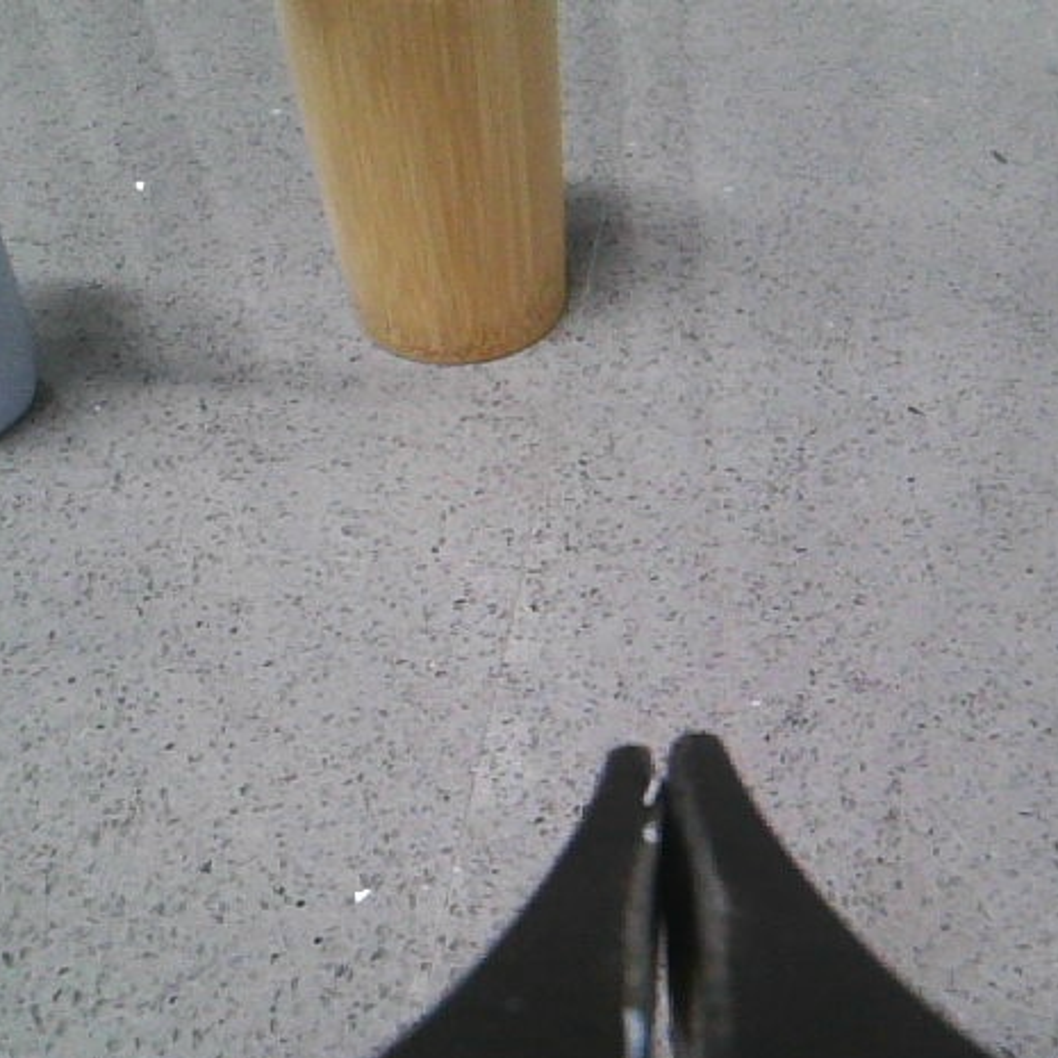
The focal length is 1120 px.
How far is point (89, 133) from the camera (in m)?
0.491
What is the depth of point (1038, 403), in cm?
39.2
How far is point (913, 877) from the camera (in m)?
0.276
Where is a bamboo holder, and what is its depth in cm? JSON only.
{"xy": [428, 96], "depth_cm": 31.9}
